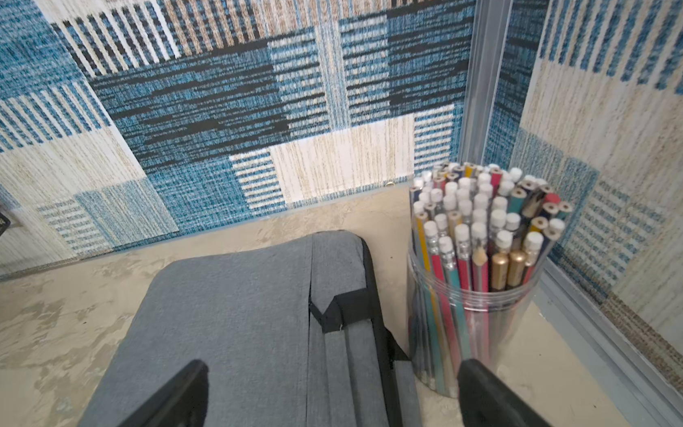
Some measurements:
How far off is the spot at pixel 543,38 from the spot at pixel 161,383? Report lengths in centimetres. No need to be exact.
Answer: 56
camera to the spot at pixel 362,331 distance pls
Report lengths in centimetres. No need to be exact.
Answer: 28
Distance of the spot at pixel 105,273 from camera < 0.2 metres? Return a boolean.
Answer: False
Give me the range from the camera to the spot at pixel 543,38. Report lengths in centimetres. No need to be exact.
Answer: 34
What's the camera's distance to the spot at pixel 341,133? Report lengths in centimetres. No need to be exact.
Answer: 49
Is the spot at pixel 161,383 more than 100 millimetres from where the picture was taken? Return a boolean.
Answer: True
